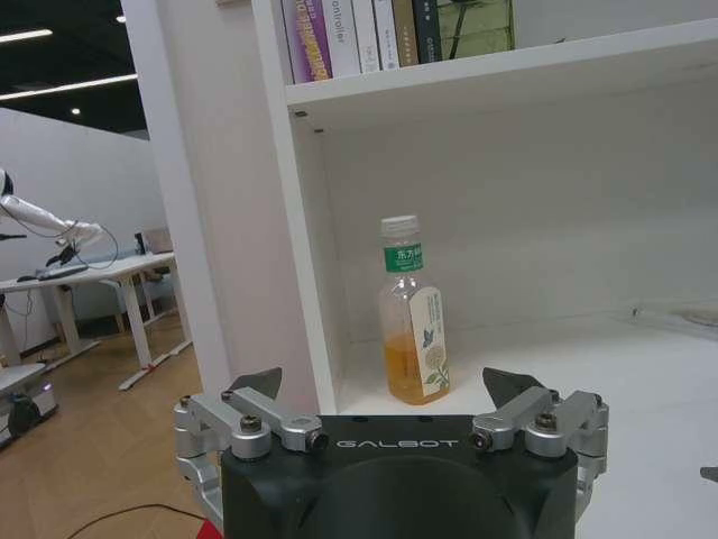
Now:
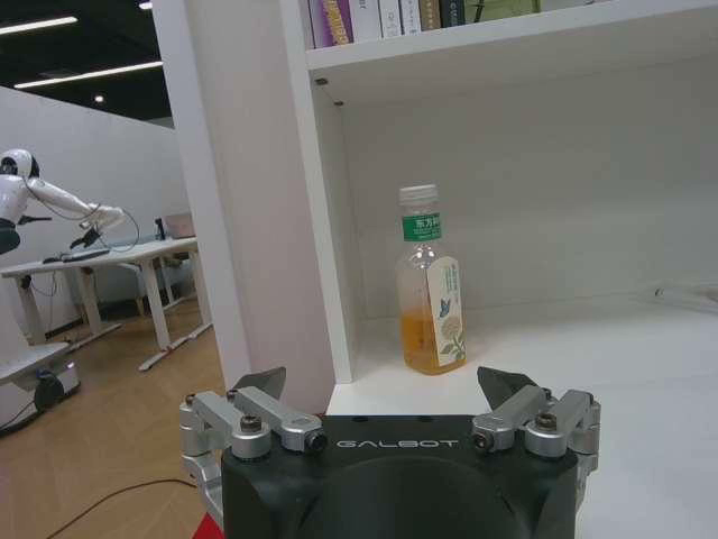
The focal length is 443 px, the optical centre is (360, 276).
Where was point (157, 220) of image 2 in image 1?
[137, 235]
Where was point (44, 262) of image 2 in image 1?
[18, 280]
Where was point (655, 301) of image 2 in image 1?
[633, 321]
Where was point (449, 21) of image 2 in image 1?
[426, 55]
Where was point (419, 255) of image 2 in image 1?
[401, 285]
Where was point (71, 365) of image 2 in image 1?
[47, 386]
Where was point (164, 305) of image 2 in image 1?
[144, 321]
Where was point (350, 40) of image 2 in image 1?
[329, 74]
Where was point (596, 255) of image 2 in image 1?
[574, 275]
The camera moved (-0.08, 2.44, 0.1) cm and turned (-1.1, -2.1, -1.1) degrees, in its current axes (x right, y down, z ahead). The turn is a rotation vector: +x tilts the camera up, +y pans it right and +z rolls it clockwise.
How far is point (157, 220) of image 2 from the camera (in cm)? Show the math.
Match in image 1: (137, 235)
Lens distortion: small
With the camera's turn undone = (137, 235) rotated by (1.1, 2.1, 1.1) degrees = (157, 223)
Disparity in y = 223 - 220 = 3 px, too small to triangulate
Depth by eye ≈ 434.2 cm
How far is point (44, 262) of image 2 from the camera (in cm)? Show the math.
Match in image 1: (18, 280)
Lens distortion: small
With the camera's turn undone = (18, 280) rotated by (1.1, 2.1, 1.1) degrees = (43, 265)
Disparity in y = 265 - 262 = 3 px, too small to triangulate
Depth by eye ≈ 304.3 cm
